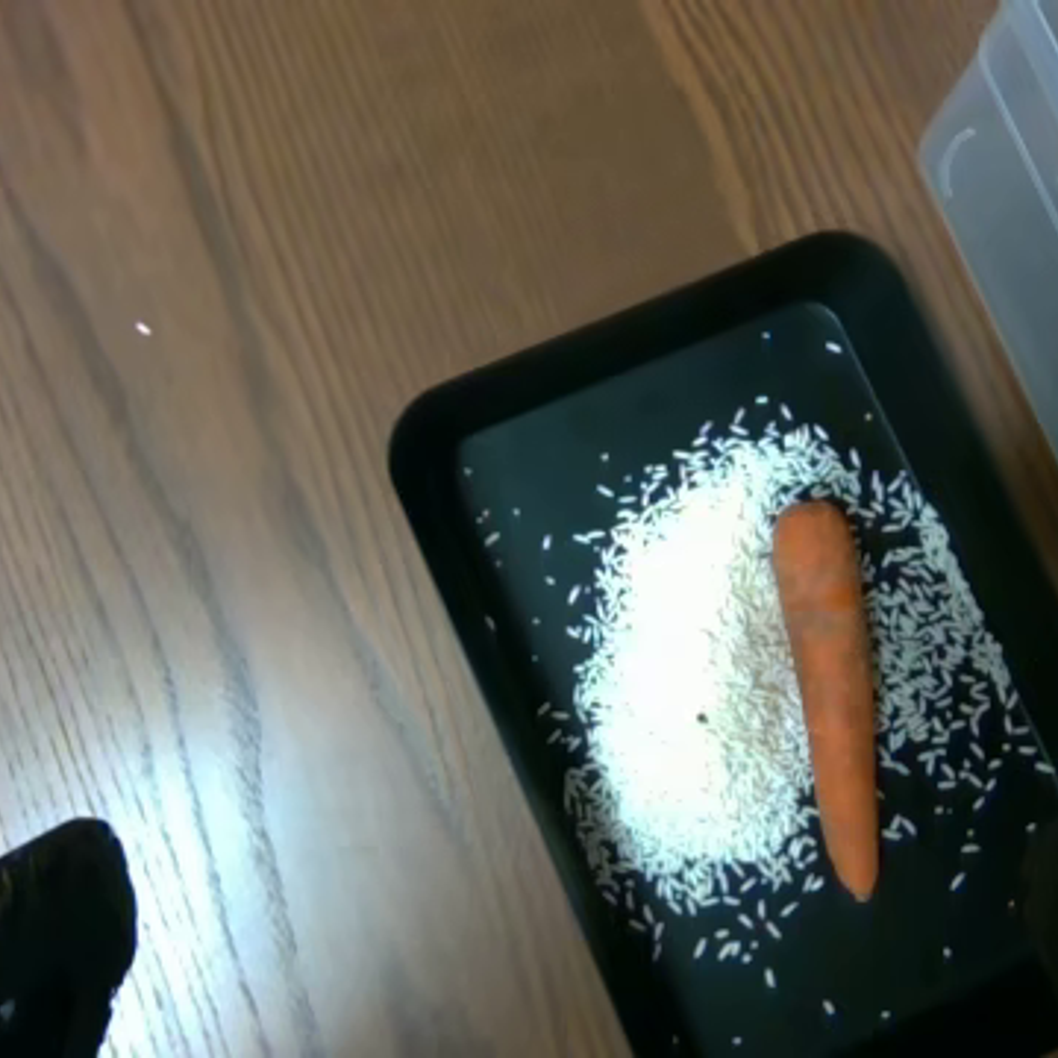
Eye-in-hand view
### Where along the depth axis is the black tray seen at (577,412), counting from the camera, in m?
0.354 metres.

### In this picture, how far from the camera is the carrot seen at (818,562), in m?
0.326 metres.

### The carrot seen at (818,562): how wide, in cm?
2.4 centimetres.

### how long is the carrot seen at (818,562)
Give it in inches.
5.5 inches.

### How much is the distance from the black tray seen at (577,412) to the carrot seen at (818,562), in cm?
10.2 centimetres.

